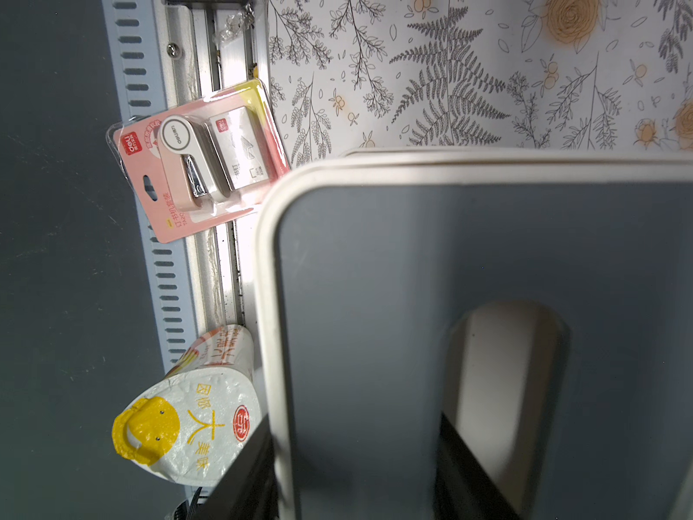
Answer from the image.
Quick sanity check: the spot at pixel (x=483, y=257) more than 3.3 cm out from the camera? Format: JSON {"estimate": true}
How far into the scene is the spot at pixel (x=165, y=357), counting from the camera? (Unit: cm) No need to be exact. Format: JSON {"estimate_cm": 30}
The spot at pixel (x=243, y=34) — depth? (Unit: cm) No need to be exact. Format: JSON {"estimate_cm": 24}
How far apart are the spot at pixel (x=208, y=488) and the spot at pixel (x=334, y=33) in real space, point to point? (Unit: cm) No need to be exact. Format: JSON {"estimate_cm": 46}
